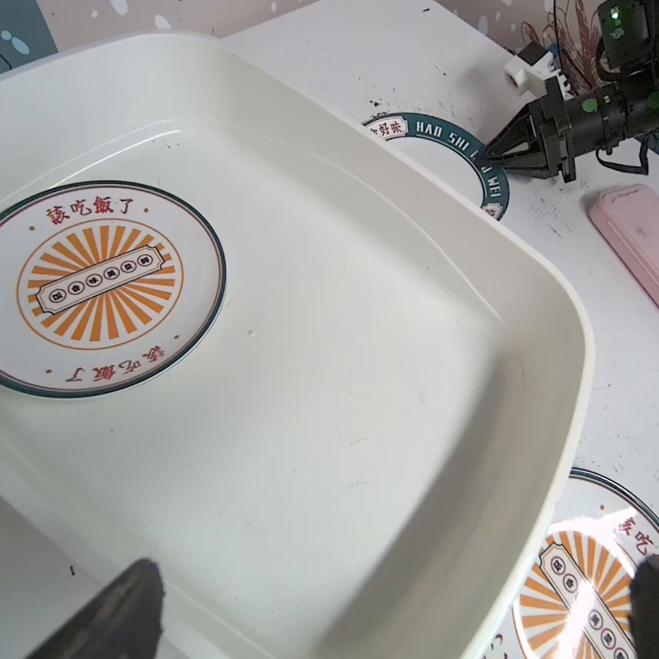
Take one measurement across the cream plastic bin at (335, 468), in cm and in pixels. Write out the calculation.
Physical size ~ 33.2 cm
Edges: (50, 537), (375, 137)
Size in the image = sqrt((375 - 50)**2 + (537 - 137)**2) = 515 px
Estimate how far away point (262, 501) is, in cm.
32.3
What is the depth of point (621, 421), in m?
0.427
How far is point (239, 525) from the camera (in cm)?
31.3
